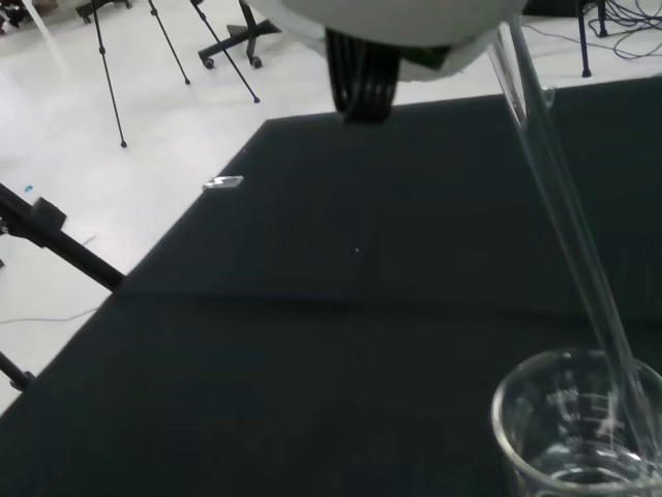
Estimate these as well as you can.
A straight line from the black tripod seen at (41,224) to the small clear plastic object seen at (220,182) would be 20.0 centimeters long.
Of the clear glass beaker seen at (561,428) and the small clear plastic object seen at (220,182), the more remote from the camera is the small clear plastic object.
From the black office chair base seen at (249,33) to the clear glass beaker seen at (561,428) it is 337.7 centimeters.
